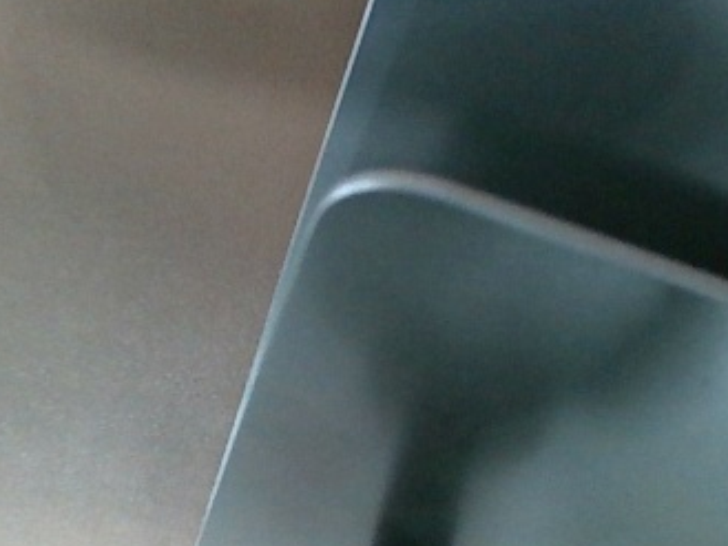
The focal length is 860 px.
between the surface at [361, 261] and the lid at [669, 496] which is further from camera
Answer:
The lid at [669, 496]
